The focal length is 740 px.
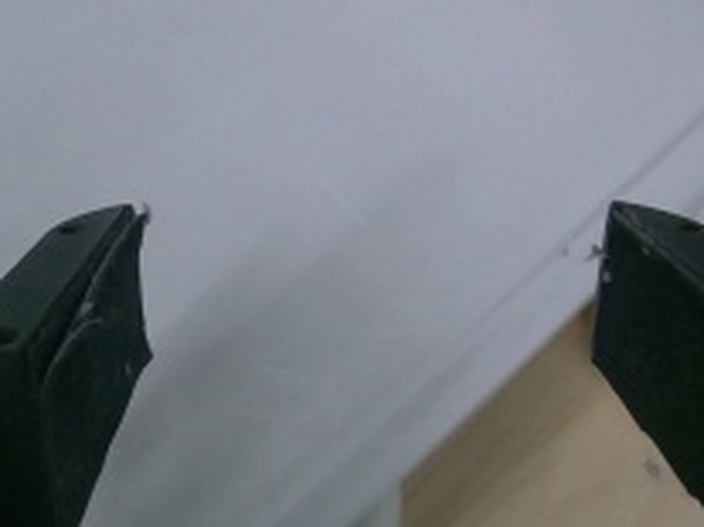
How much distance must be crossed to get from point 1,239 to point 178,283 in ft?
0.109

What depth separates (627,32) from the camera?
162mm

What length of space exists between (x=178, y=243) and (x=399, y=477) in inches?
2.21

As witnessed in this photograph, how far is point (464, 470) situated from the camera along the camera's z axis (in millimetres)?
295

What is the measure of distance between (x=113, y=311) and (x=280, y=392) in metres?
0.049

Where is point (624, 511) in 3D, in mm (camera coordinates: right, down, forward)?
(104, 95, 300)

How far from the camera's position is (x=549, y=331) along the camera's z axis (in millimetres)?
136

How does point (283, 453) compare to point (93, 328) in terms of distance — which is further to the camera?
point (283, 453)

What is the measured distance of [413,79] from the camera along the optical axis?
15.2cm

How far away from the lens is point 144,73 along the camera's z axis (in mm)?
145

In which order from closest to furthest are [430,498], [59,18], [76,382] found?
[76,382] → [59,18] → [430,498]

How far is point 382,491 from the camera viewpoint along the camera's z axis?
4.90 inches

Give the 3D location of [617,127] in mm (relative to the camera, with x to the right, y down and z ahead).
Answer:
(54, -28, 153)

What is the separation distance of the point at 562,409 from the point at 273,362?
0.687ft

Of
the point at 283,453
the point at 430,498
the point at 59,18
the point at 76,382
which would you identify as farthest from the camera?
the point at 430,498

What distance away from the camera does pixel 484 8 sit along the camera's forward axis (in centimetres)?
16.0

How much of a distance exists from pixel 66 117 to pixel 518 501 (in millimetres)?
229

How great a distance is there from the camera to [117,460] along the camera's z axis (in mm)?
121

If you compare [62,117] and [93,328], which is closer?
[93,328]

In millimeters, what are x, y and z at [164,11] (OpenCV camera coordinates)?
(-40, -53, 150)

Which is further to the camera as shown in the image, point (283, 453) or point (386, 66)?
point (386, 66)

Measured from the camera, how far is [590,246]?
0.143 m
